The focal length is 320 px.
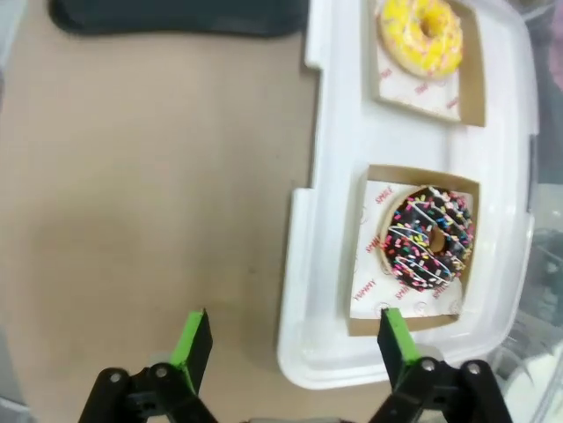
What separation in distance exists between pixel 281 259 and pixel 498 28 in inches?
11.87

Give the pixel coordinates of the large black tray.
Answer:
[177, 17]

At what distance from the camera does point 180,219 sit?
0.21 metres

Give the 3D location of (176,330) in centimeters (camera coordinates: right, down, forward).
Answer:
(-7.3, 7.9, 21.8)

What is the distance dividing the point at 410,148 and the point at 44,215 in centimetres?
27.4

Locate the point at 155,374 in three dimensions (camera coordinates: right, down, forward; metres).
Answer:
(-0.039, 0.049, 0.090)

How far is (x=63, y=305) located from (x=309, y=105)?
23.3 cm

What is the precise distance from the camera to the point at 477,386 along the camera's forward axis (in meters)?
0.07

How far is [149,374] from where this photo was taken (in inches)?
3.55

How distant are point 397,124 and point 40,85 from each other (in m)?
0.27

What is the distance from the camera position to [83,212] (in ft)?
0.64

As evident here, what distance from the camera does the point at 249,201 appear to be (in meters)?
0.21

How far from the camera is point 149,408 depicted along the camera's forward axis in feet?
0.28

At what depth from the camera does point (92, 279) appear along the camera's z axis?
0.20 meters

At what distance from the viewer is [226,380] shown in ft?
0.76
